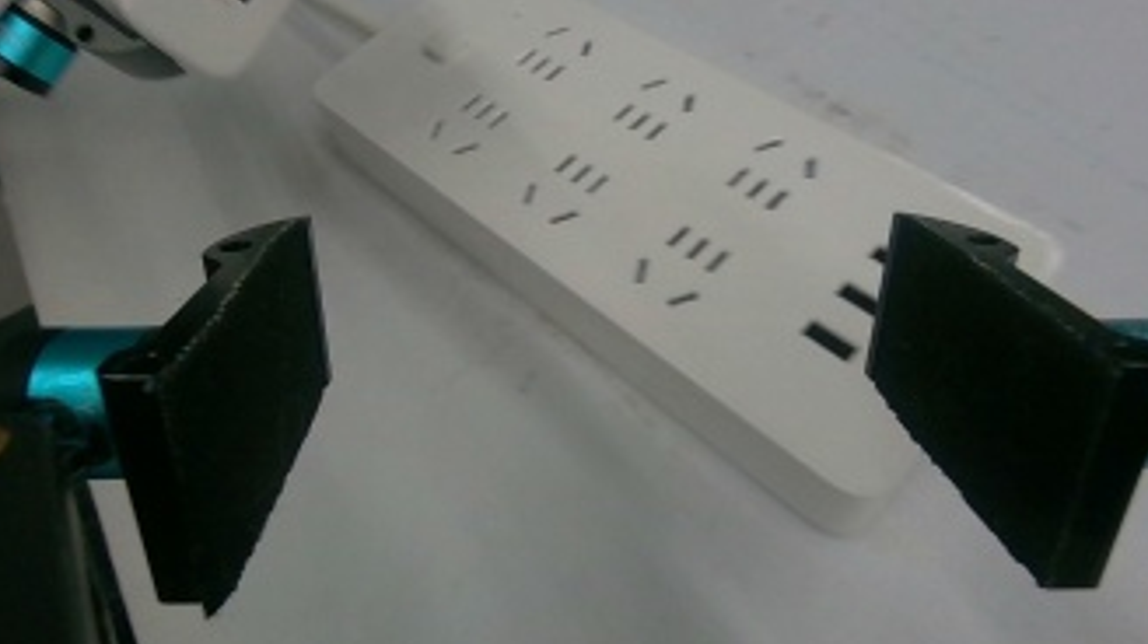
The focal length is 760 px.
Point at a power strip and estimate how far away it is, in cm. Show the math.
Location: (670, 208)
Endpoints: (575, 330), (755, 89)
Span in pixels = sqrt((755 - 575)^2 + (330 - 89)^2) = 301 px
True span: about 8.8 cm
Depth = focal length * true span / span in pixels = 760 * 8.8 / 301 = 22.2 cm
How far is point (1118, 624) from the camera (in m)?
0.161
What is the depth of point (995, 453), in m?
0.088
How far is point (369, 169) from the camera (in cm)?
25.8
